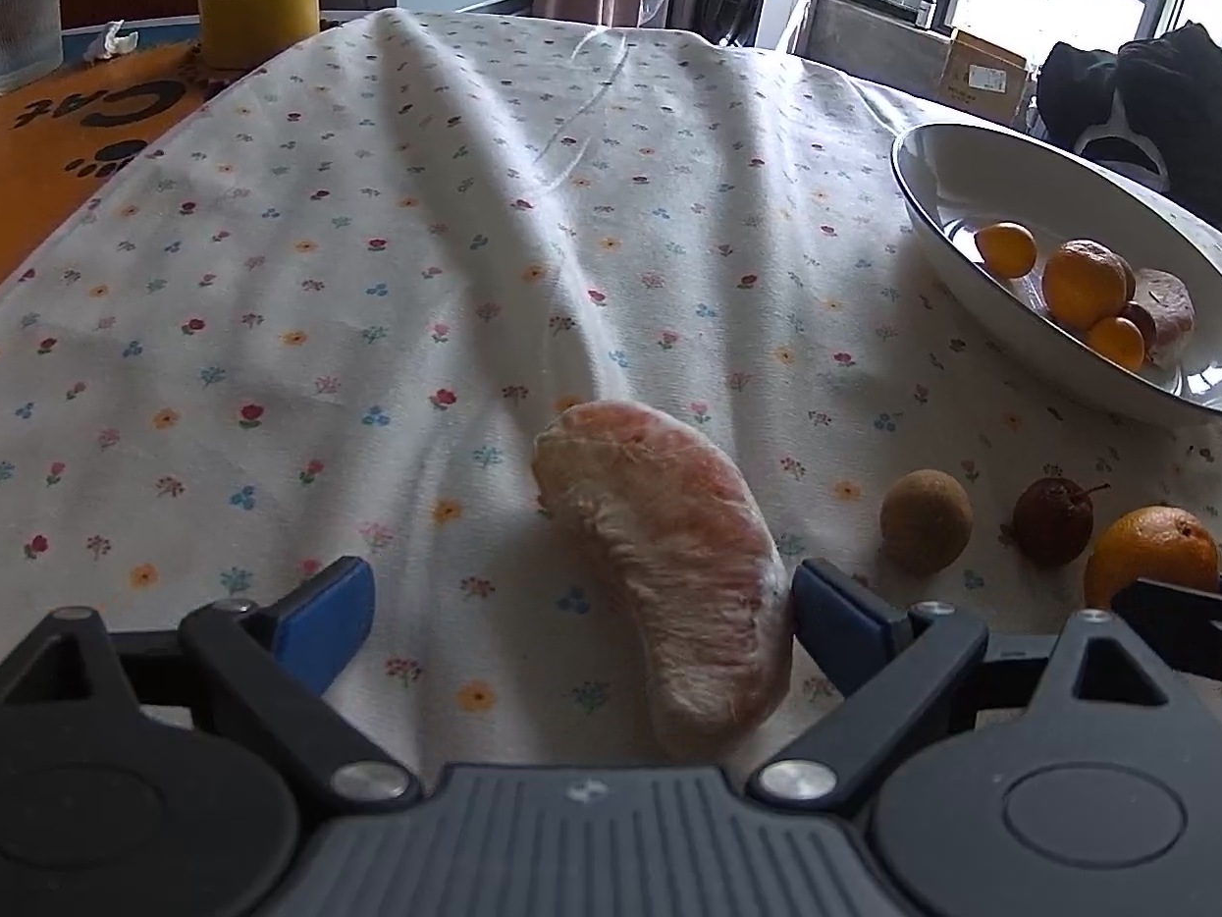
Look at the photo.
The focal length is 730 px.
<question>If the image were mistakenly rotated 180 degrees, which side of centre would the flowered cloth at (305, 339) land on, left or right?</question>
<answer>Right.</answer>
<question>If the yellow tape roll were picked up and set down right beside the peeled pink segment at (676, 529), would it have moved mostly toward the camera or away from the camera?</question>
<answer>Toward the camera.</answer>
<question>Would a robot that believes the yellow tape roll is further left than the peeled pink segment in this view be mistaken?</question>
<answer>No.</answer>
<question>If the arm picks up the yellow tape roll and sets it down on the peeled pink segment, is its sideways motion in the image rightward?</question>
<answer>Yes.</answer>
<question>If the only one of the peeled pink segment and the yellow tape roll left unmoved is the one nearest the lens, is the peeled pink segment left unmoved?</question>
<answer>Yes.</answer>
